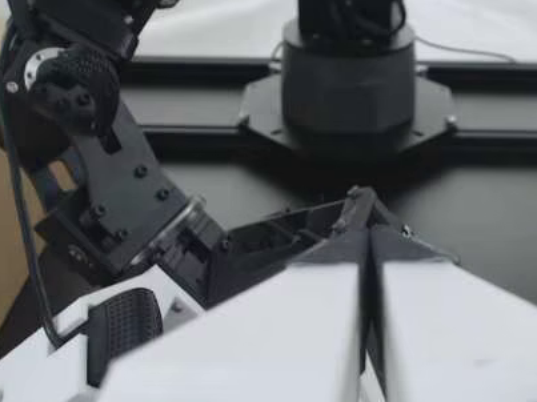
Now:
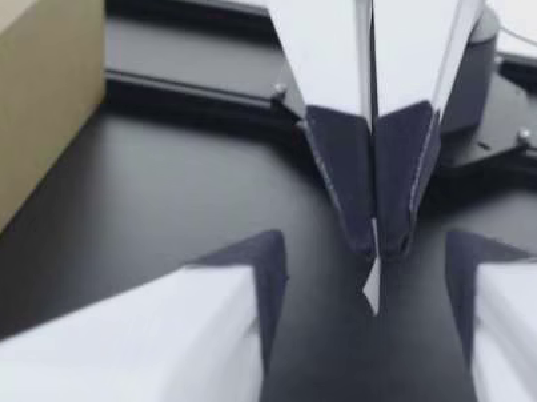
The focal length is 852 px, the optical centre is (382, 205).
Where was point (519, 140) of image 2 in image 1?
[447, 125]
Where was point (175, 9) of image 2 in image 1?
[140, 70]
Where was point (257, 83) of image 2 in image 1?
[222, 116]
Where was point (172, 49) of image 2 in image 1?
[144, 103]
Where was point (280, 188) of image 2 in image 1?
[256, 194]
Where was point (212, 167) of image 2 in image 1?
[196, 187]
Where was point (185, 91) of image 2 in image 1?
[163, 131]
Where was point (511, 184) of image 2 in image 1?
[447, 162]
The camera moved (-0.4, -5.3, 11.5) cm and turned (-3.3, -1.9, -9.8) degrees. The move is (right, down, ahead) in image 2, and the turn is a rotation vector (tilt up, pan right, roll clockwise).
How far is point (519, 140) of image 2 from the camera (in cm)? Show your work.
In image 1: (447, 125)
Lens distortion: small
With the camera's turn undone = (447, 125) rotated by (3.3, 1.9, 9.8) degrees = (493, 90)
Shift in y = 90 - 140 = -50 px
Pixels from centre = 90 - 205 = -115 px
Depth = (focal length * move down - pixels from centre * move ahead) / shift = (852 * (-5.3) - (-115) * 11.5) / (-50) = (-4515.6 - (-1322.5)) / (-50) = -3193.1 / (-50) = 63.9 cm
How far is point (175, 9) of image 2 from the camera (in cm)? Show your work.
In image 1: (140, 70)
Lens distortion: small
With the camera's turn undone = (140, 70) rotated by (3.3, 1.9, 9.8) degrees = (198, -16)
Shift in y = -16 - 9 = -25 px
Pixels from centre = -16 - 205 = -221 px
Depth = (focal length * move down - pixels from centre * move ahead) / shift = (852 * (-5.3) - (-221) * 11.5) / (-25) = (-4515.6 - (-2541.5)) / (-25) = -1974.1 / (-25) = 79.0 cm
